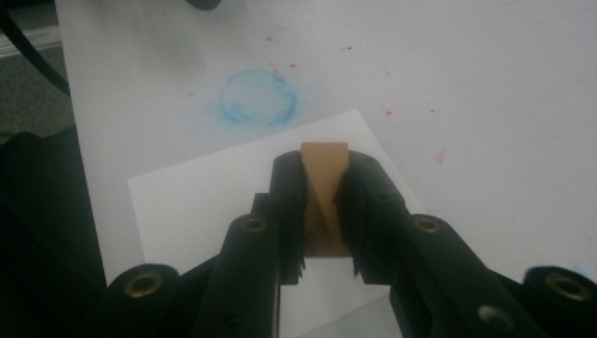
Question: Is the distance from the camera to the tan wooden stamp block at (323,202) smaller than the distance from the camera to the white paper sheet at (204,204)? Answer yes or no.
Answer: yes

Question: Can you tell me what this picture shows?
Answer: A black gripper holds a tan block above a sheet of white paper on a pale table marked with a blue ring and small reddish specks.

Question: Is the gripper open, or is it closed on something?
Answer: It is closed around a tan block.

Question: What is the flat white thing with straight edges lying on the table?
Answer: It looks like a sheet of white paper.

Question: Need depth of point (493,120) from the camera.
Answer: roughly 20.8 centimeters

